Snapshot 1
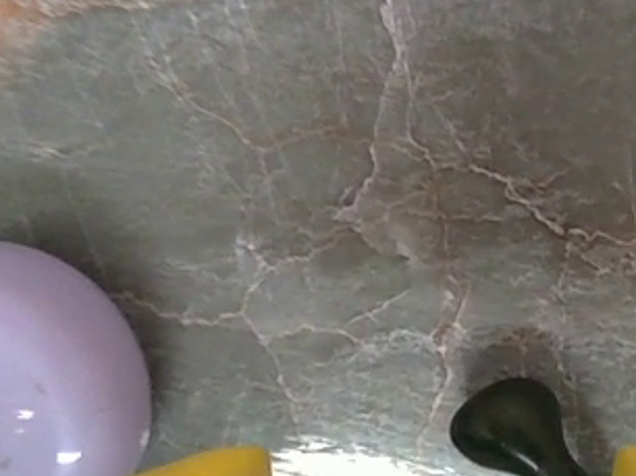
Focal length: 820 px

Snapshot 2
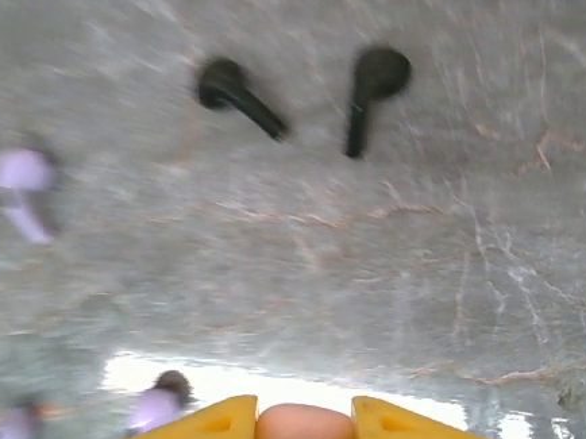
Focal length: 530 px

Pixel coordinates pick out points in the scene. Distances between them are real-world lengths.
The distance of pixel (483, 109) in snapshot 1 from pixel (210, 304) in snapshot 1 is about 0.054 m.
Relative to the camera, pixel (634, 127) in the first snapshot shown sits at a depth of 0.110 m.
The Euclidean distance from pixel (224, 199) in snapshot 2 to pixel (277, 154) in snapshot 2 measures 0.023 m.
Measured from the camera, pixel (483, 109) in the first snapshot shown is 0.115 m away.
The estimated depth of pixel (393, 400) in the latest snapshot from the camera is 0.168 m.
